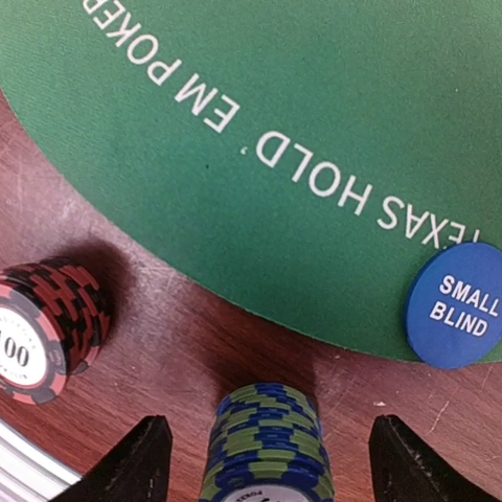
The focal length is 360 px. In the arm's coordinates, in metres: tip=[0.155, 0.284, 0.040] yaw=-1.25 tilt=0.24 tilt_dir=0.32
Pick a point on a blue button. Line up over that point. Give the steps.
Blue button: at (462, 297)
Going straight down, the gripper lands at: (270, 438)
Gap right in the picture: about 0.069 m
Gap up in the picture: about 0.032 m
Picture right, in the arm's axes = (cos(yaw), sin(yaw)) = (cos(-1.25), sin(-1.25)) = (0.315, -0.949)
Picture up, in the arm's axes = (-sin(yaw), cos(yaw)) = (0.949, 0.315)
Move = gap right * picture right + gap up * picture up = 0.069 * (0.315, -0.949) + 0.032 * (0.949, 0.315) = (0.052, -0.055) m
New position = tip + move = (0.155, 0.284) + (0.052, -0.055) = (0.207, 0.229) m
Distance to move = sqrt(0.052^2 + (-0.055)^2) = 0.076 m
Lined up to begin with (within 0.02 m)? 0.076 >= 0.02, so no
